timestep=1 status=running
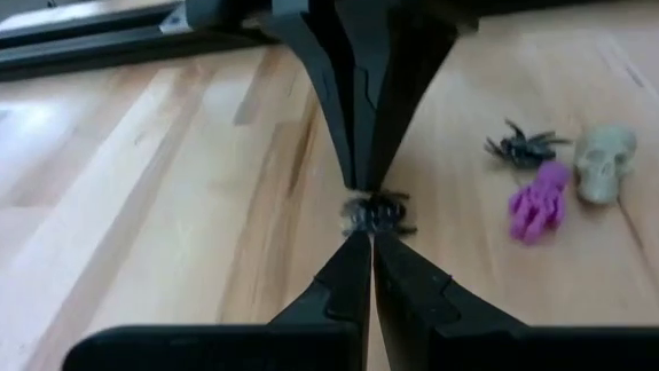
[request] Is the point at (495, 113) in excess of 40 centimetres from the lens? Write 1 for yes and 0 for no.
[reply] 0
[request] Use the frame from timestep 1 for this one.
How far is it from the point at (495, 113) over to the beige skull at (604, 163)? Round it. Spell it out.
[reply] Six centimetres
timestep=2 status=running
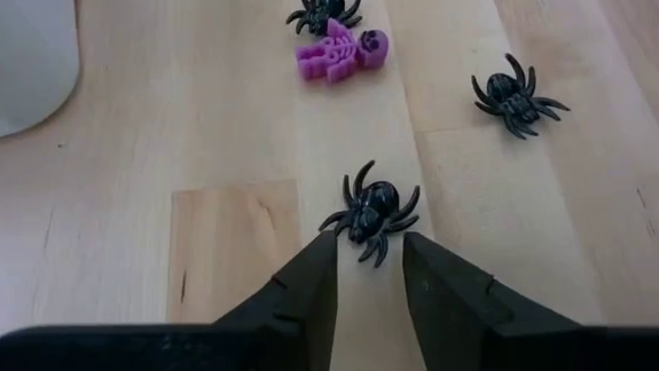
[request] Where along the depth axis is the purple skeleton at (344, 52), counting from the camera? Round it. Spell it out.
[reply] Fourteen centimetres
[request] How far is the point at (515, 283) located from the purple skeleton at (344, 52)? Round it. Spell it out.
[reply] Ten centimetres
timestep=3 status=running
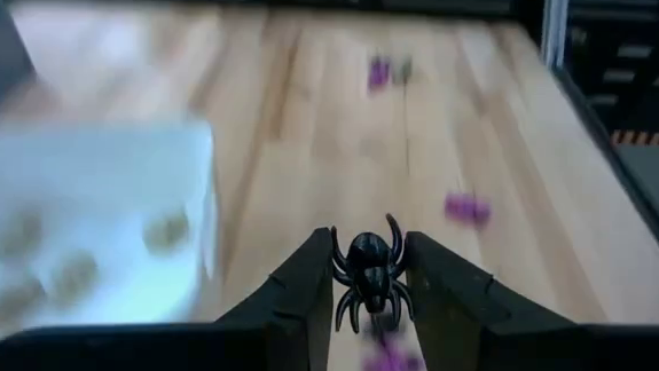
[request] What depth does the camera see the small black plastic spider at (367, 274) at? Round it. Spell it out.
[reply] Eleven centimetres
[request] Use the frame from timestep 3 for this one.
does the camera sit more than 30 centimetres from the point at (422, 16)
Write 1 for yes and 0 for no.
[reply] 1
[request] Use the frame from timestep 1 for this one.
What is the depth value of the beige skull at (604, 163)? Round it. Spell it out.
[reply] Thirteen centimetres
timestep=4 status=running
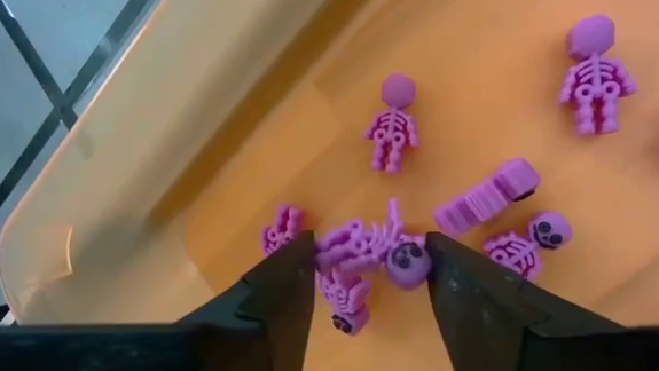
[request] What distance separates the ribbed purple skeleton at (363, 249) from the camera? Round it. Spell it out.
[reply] Twelve centimetres
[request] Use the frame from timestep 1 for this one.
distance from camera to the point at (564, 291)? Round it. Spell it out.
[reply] Twelve centimetres
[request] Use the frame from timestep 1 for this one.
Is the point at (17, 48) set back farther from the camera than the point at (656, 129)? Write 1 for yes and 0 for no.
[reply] 1
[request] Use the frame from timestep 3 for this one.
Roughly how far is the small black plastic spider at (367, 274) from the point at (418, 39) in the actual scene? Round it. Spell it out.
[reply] Forty-five centimetres
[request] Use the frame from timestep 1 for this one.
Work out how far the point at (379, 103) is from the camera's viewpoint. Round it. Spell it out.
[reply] Fourteen centimetres
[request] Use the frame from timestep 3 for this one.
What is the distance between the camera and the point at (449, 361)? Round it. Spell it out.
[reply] Seven centimetres
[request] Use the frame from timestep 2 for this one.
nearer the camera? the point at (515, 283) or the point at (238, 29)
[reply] The point at (515, 283)
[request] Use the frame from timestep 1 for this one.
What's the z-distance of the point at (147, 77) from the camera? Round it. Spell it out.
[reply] Twenty-nine centimetres
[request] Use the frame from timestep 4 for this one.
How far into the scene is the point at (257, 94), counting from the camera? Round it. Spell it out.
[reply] Fifteen centimetres
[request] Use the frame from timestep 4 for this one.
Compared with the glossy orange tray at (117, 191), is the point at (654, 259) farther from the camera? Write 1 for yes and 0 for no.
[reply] 0
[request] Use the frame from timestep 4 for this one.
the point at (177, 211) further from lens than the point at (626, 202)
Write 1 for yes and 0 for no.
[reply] 1
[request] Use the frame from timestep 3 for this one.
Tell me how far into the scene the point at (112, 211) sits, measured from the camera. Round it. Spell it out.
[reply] Twenty-eight centimetres
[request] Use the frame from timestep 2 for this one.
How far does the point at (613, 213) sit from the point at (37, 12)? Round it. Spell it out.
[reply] Twenty-one centimetres
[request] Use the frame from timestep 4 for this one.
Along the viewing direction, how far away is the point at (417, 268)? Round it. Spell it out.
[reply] Eleven centimetres
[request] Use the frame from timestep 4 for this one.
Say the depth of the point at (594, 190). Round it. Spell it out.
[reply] Eleven centimetres
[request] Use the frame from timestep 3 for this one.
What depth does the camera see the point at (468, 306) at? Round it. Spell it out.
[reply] Six centimetres
